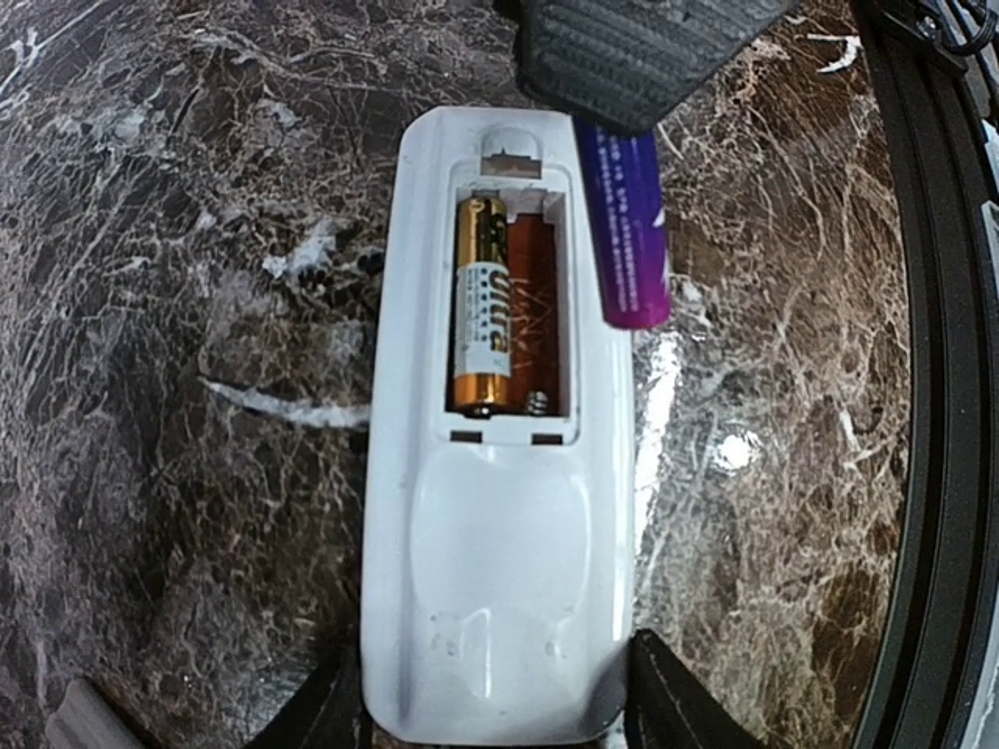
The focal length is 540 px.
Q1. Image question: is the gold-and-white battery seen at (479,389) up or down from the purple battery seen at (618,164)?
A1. Down.

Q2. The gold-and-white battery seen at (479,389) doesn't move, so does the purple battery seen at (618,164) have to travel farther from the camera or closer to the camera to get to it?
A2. Farther.

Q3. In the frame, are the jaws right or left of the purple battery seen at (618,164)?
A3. Left.

